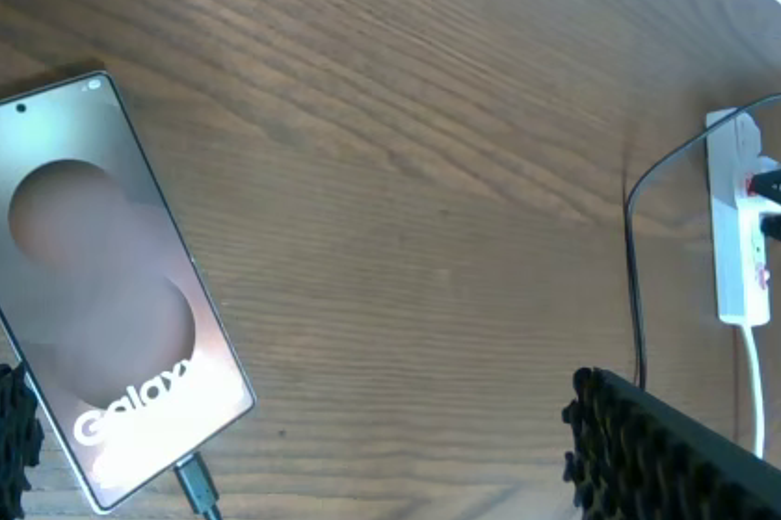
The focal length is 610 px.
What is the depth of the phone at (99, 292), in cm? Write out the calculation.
True size: about 16.0 cm
Edge pixels: (7, 98), (178, 459)
Size in the image = sqrt((178 - 7)^2 + (459 - 98)^2) = 399 px
Depth = focal length * true size / size in the image = 610 * 16.0 / 399 = 24.5 cm
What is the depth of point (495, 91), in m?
0.418
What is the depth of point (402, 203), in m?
0.355
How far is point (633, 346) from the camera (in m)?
0.476
